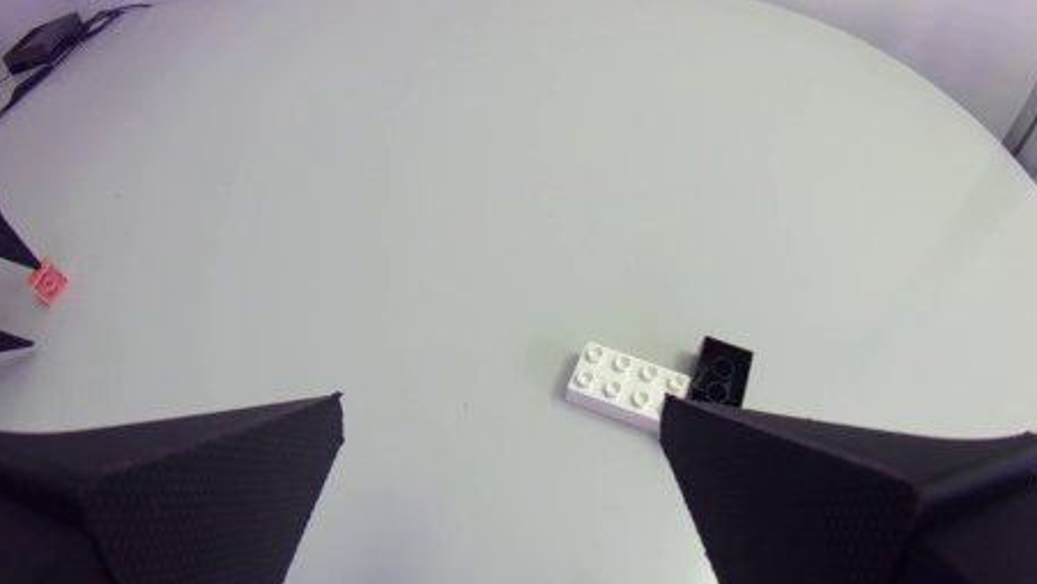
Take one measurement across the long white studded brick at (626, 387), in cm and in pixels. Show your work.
Real size ≈ 3.6 cm
Endpoints: (614, 420), (638, 358)
Apparent size = √((638 − 614)² + (420 − 358)²) = 66 px
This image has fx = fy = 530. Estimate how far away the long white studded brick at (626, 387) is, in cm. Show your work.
Depth = focal length × real size / apparent size = 530 × 3.6 / 66 = 28.9 cm
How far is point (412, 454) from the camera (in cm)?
27.4
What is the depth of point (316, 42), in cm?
54.2
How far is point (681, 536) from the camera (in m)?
0.240
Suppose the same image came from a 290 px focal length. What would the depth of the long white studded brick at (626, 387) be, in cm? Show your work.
Depth = focal length × real size / apparent size = 290 × 3.6 / 66 = 15.8 cm
